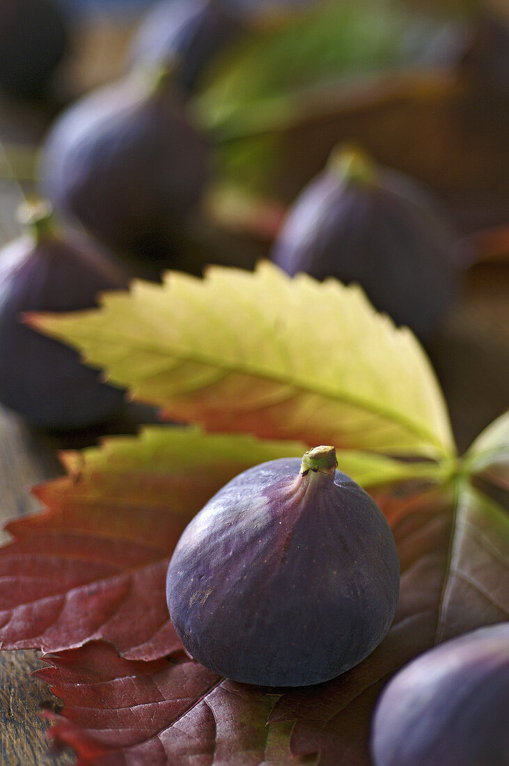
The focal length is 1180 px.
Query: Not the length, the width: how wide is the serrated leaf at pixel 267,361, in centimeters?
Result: 3.8 centimetres
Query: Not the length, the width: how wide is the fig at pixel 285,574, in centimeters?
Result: 4.5 centimetres
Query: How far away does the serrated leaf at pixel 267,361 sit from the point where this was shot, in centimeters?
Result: 28.0 centimetres
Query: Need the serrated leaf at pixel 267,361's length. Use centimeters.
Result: 10.0 centimetres
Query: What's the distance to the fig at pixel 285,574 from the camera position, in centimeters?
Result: 22.2 centimetres
